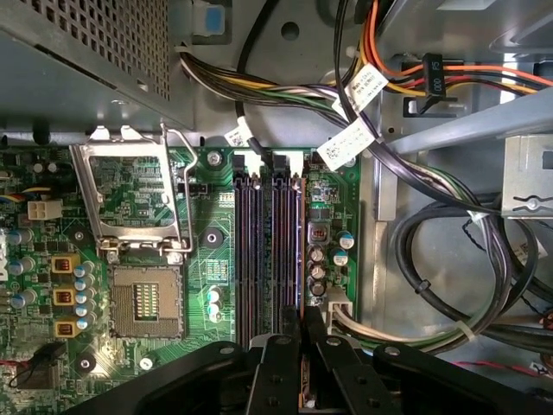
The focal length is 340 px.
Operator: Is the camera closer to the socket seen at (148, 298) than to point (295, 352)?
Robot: no
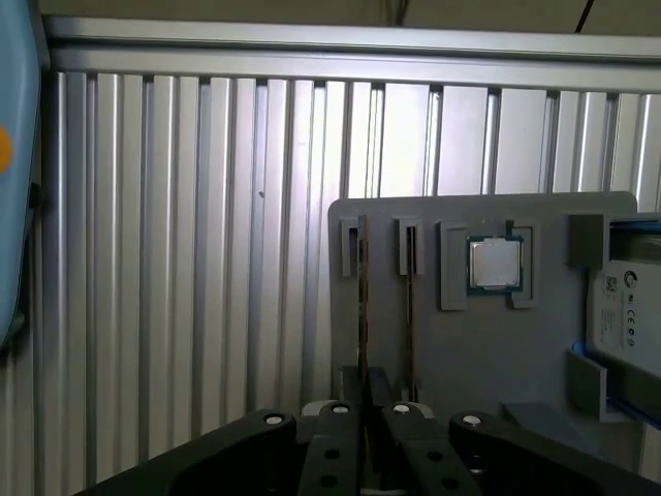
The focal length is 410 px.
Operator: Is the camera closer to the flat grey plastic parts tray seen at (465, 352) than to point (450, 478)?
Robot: no
